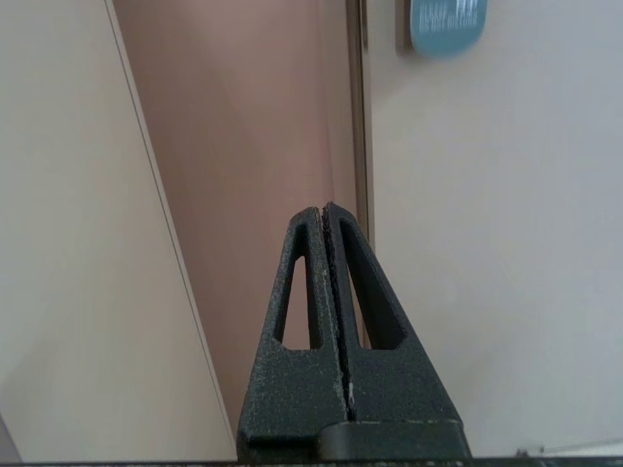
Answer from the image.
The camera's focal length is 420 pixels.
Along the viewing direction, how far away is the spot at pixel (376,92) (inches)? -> It's roughly 22.2in from the lens.
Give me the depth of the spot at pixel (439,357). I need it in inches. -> Maybe 29.7in.
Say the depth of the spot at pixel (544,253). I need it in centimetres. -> The camera is 68.0cm from the spot at pixel (544,253).
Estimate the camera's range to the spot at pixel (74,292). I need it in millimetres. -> Around 314mm.
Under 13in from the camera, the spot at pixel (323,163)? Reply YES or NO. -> NO
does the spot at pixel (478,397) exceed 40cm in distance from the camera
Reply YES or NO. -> YES
